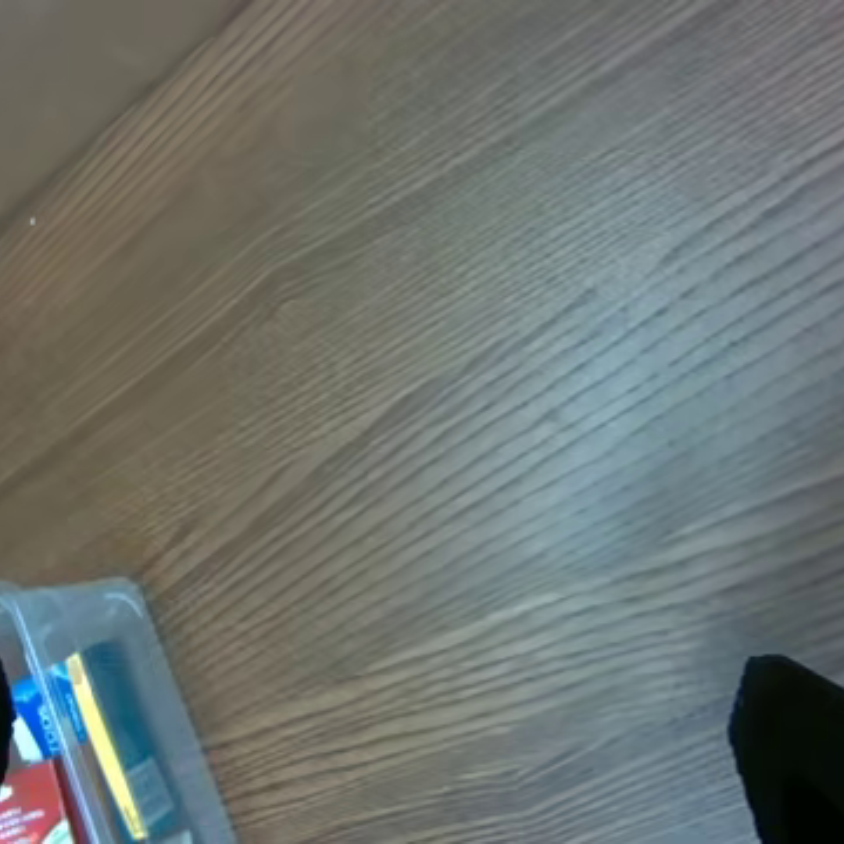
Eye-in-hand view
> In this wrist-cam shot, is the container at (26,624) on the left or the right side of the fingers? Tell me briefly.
Hmm, left.
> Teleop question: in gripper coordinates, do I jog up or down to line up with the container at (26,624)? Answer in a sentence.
It's down in the gripper's frame.
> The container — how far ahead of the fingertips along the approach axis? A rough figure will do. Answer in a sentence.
The container is 23 cm ahead.
